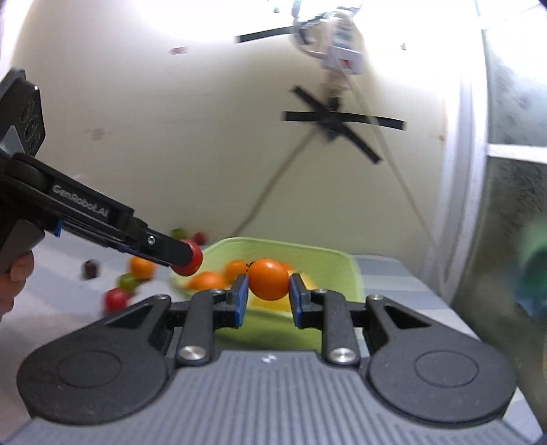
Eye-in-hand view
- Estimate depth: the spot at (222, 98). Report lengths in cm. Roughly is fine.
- 44 cm.
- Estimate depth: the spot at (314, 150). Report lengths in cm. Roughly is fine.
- 46 cm.
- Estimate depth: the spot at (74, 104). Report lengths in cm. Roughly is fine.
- 46 cm.
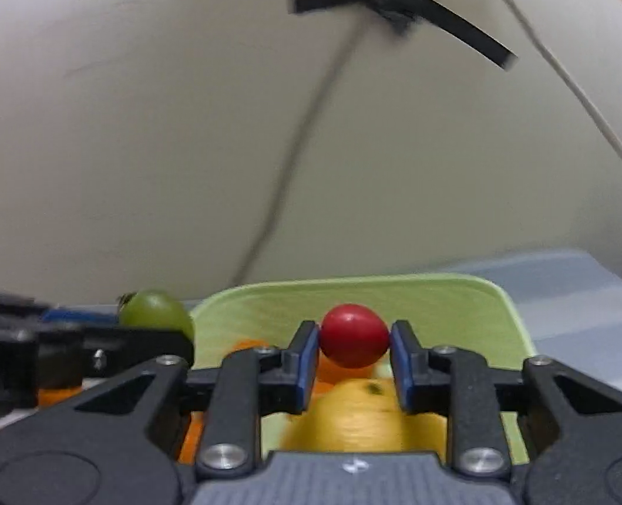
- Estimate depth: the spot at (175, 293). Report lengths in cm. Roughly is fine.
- 43 cm.
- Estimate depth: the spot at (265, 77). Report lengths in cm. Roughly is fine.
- 36 cm.
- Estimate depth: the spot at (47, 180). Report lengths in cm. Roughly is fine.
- 39 cm.
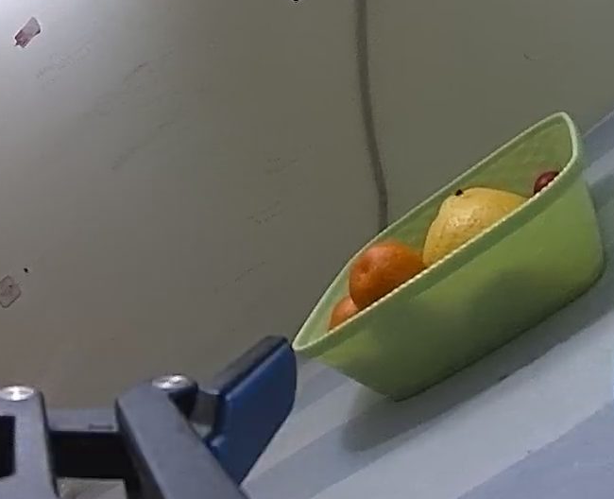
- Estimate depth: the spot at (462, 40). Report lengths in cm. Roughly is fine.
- 58 cm.
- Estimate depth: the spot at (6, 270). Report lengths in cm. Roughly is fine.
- 70 cm.
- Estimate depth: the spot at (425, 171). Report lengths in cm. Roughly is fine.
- 61 cm.
